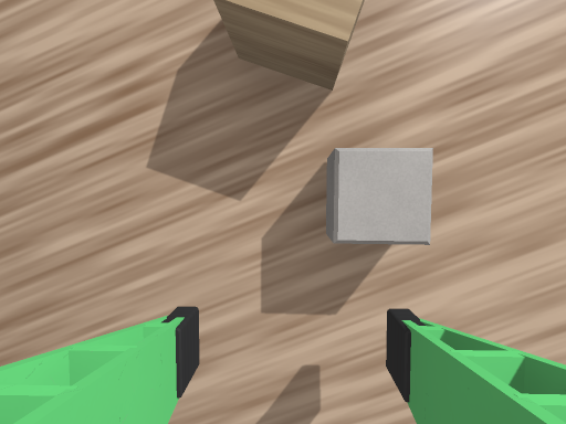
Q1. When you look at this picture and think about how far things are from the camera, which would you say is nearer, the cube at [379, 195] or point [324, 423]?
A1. The cube at [379, 195]

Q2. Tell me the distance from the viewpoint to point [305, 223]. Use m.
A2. 0.132 metres

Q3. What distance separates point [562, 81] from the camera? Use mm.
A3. 124 millimetres

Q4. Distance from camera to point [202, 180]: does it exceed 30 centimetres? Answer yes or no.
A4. No

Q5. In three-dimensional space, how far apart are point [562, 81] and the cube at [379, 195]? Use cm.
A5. 9.5 centimetres

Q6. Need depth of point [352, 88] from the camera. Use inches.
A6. 5.1 inches

